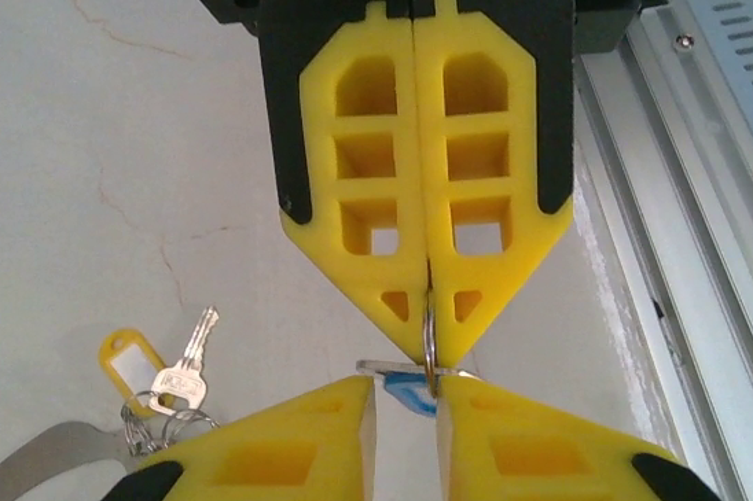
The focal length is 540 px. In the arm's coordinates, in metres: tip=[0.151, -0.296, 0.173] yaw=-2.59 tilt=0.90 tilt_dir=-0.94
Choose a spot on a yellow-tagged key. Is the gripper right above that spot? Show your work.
Yellow-tagged key: at (129, 360)
Going straight down, the gripper lands at: (447, 437)
Gap right in the picture ≈ -0.152 m
Gap up in the picture ≈ 0.036 m
Picture right, in the arm's axes = (cos(yaw), sin(yaw)) = (cos(-2.59), sin(-2.59)) = (-0.852, -0.524)
Picture up, in the arm's axes = (-sin(yaw), cos(yaw)) = (0.524, -0.852)
Move = gap right × picture right + gap up × picture up = -0.152 × (-0.852, -0.524) + 0.036 × (0.524, -0.852) = (0.148, 0.049) m
New position = tip + move = (0.151, -0.296) + (0.148, 0.049) = (0.299, -0.247) m
Length of the move = √(0.148² + 0.049²) = 0.156 m
Lined up (within 0.02 m)? 0.156 ≥ 0.02, so no
